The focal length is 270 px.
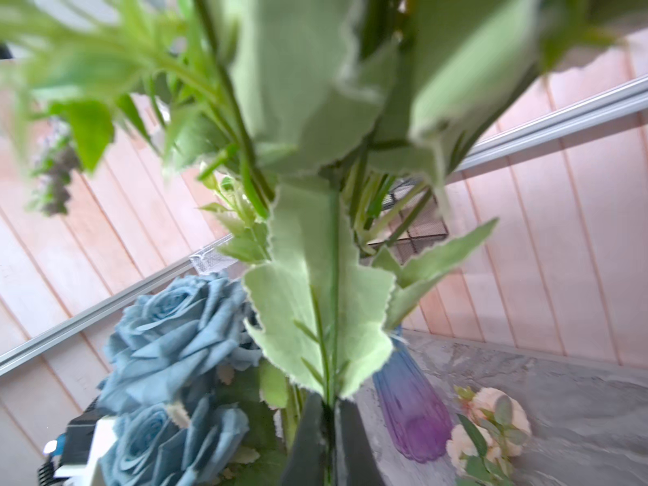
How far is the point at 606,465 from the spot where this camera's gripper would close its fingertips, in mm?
474

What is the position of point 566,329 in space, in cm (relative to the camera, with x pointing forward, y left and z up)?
(48.4, -43.4, -14.5)

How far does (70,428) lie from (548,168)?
0.631 meters

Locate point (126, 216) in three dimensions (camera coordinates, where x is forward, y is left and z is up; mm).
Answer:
(636, 460, 59)

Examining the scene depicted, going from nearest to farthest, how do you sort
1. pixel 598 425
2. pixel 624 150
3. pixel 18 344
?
1. pixel 624 150
2. pixel 598 425
3. pixel 18 344

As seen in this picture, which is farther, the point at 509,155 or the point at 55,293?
the point at 55,293

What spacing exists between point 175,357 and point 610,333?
0.623 meters

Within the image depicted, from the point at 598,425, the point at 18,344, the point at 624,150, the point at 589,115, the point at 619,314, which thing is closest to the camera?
the point at 589,115

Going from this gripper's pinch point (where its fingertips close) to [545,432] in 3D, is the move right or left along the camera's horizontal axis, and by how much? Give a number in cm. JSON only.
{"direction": "right", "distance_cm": 32.4}

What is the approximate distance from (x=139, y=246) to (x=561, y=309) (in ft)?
2.877

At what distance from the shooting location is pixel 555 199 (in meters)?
0.419

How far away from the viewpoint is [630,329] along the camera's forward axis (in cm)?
41.8

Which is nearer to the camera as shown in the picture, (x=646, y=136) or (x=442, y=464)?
(x=646, y=136)

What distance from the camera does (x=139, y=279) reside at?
0.637 metres

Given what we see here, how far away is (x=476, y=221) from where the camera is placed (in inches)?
20.58

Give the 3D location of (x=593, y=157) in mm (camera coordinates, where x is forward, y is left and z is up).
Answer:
(369, -373, 111)

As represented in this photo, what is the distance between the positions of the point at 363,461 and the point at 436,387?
0.580 meters

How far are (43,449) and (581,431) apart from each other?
0.912 meters

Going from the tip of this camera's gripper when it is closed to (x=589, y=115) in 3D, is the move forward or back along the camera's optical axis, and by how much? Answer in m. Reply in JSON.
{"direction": "forward", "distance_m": 0.228}

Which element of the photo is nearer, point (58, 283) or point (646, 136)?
point (646, 136)

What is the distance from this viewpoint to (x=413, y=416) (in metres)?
0.421

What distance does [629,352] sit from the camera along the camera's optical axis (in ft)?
1.412

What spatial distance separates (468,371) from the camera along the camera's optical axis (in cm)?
54.6

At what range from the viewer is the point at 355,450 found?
0.064 meters

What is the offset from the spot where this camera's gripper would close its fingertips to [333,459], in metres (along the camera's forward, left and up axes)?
(-0.032, -0.003, 0.002)

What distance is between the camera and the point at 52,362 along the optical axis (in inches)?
21.34

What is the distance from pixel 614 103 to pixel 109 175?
0.888m
